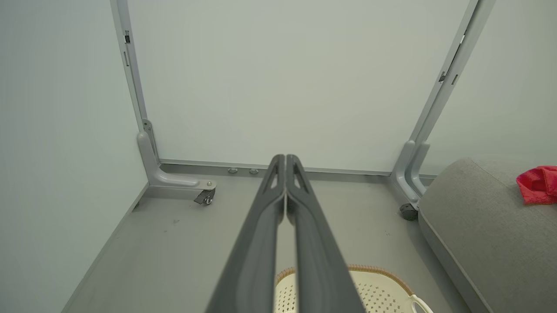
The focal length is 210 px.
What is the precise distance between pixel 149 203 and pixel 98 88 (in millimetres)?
406

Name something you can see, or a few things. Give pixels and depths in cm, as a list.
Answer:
- seat (479, 235): 45.2 cm

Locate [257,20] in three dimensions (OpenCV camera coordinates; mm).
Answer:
(-56, -342, 557)

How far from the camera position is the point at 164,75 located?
24.00 inches

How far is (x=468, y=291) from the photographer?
1.525 feet

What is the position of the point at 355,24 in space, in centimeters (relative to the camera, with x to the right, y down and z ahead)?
(21.1, -34.8, 58.0)

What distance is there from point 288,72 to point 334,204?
484 mm

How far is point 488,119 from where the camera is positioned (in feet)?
2.496

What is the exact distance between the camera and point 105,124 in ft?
1.462

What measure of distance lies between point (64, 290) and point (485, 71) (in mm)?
1221

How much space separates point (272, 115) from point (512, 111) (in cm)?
89.0

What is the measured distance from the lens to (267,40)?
0.585 meters

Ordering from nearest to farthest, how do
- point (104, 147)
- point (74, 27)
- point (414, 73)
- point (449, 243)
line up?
point (74, 27)
point (104, 147)
point (449, 243)
point (414, 73)

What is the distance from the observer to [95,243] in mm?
434

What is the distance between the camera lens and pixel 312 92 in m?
0.672

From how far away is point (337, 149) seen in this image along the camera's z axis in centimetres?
79.2

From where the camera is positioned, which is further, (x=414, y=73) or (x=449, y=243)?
(x=414, y=73)

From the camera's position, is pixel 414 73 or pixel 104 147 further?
pixel 414 73
